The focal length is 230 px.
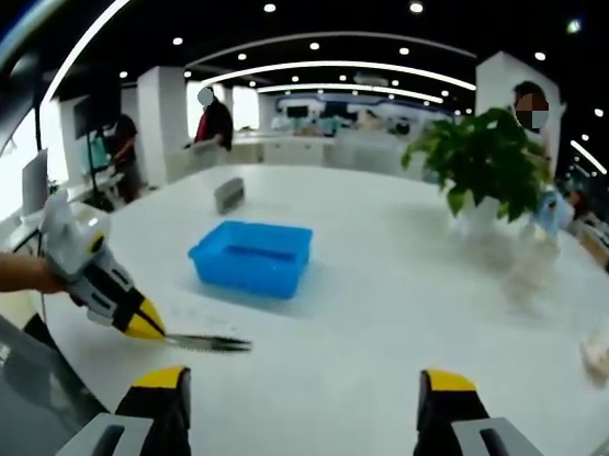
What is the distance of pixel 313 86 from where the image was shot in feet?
16.146

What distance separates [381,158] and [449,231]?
1291mm

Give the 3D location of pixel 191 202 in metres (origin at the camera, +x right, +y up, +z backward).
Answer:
(-0.368, 0.093, -0.699)

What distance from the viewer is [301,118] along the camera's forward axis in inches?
202.69

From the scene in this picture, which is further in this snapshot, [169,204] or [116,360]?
[169,204]

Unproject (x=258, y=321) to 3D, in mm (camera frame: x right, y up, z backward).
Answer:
(-59, -118, -274)

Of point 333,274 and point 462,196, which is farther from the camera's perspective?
point 462,196

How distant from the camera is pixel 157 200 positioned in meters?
0.755

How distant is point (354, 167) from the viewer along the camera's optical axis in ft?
5.565

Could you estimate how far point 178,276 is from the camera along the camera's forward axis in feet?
1.153

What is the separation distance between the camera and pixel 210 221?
1.805 ft

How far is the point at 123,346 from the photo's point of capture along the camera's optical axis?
0.209m

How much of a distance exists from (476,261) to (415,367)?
0.331m

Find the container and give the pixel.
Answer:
(252, 258)

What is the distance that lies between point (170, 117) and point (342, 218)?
4.049 metres

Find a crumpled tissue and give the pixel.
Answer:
(598,354)

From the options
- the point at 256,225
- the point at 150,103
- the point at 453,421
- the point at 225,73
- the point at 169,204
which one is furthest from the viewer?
the point at 225,73

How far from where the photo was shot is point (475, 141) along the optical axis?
361mm

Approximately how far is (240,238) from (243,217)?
0.166m
